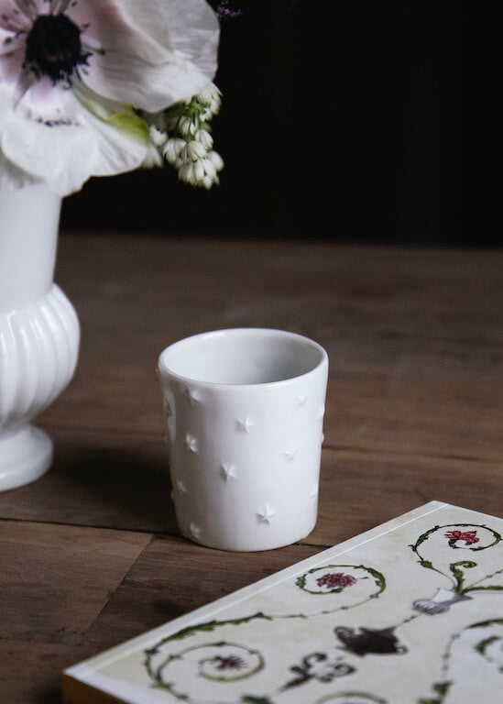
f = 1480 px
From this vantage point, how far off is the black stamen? around 62.5cm
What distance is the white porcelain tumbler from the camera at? around 63.6cm
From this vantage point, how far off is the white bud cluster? around 65.5cm
